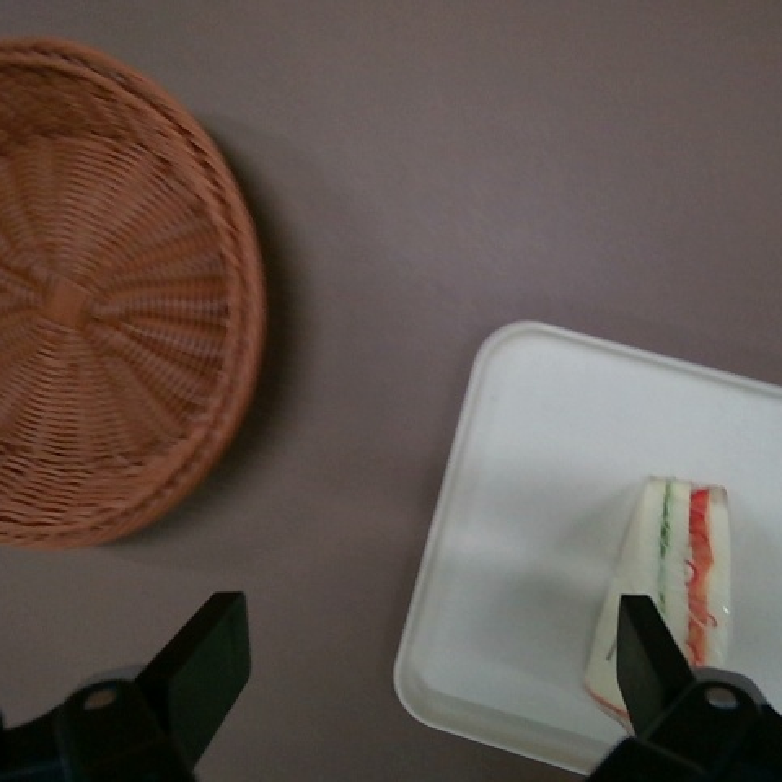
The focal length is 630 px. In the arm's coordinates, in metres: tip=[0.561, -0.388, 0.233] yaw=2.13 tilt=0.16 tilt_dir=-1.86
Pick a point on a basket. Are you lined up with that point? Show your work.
Basket: pixel (80, 316)
Where the gripper would land: (504, 465)
Offset right in the picture ≈ -0.272 m
Offset up in the picture ≈ 0.096 m
Picture right, in the arm's axes = (cos(yaw), sin(yaw)) = (cos(2.13), sin(2.13)) = (-0.531, 0.848)
Picture up, in the arm's axes = (-sin(yaw), cos(yaw)) = (-0.848, -0.531)
Move = offset right × picture right + offset up × picture up = -0.272 × (-0.531, 0.848) + 0.096 × (-0.848, -0.531) = (0.063, -0.282) m
New position = tip + move = (0.561, -0.388) + (0.063, -0.282) = (0.624, -0.670) m
Length of the move = √(0.063² + (-0.282)²) = 0.289 m
Lined up (within 0.02 m)? 0.289 ≥ 0.02, so no
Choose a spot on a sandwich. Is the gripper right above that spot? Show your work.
Sandwich: pixel (673, 592)
Where the gripper would land: (504, 465)
Offset right in the picture ≈ 0.096 m
Offset up in the picture ≈ -0.062 m
Picture right, in the arm's axes = (cos(yaw), sin(yaw)) = (cos(2.13), sin(2.13)) = (-0.531, 0.848)
Picture up, in the arm's axes = (-sin(yaw), cos(yaw)) = (-0.848, -0.531)
Move = offset right × picture right + offset up × picture up = 0.096 × (-0.531, 0.848) + (-0.062) × (-0.848, -0.531) = (0.002, 0.114) m
New position = tip + move = (0.561, -0.388) + (0.002, 0.114) = (0.563, -0.274) m
Length of the move = √(0.002² + 0.114²) = 0.114 m
Lined up (within 0.02 m)? 0.114 ≥ 0.02, so no
